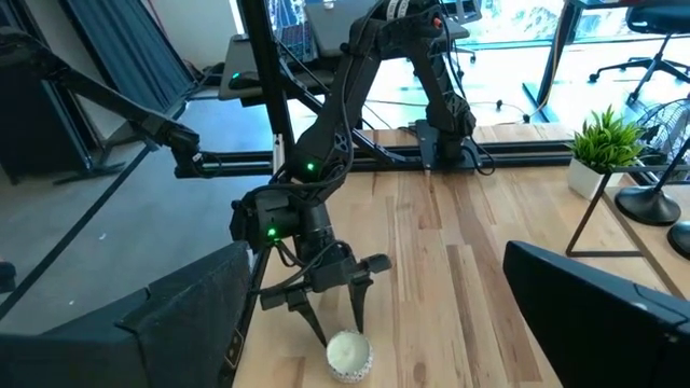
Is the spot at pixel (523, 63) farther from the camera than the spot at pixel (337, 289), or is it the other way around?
the spot at pixel (523, 63)
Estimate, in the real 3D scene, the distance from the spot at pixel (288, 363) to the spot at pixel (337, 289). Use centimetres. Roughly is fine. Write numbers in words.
fourteen centimetres
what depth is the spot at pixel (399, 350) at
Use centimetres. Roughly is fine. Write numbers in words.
forty-nine centimetres
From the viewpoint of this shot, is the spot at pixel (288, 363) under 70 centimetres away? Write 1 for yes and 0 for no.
1
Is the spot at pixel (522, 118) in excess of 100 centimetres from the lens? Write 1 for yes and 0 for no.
1
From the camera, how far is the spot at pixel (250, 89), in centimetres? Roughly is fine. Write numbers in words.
one hundred four centimetres
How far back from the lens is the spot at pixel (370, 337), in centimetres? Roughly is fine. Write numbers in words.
fifty centimetres
